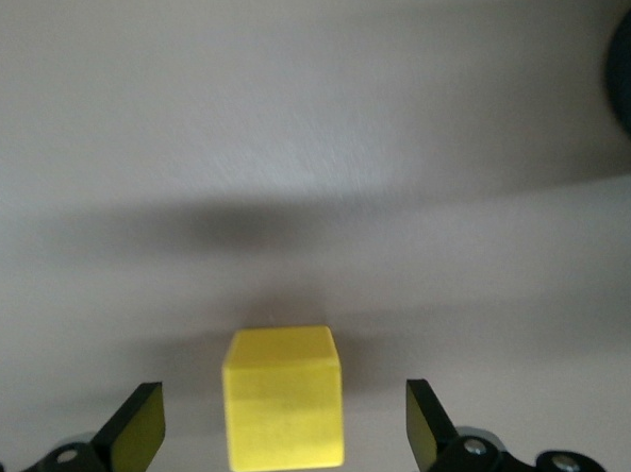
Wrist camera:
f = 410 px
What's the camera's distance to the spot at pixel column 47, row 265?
It's 20.7 cm away.

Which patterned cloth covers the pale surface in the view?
None; the surface is plain

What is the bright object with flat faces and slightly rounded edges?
A yellow block

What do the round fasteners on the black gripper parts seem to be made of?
They seem to be made of metal.

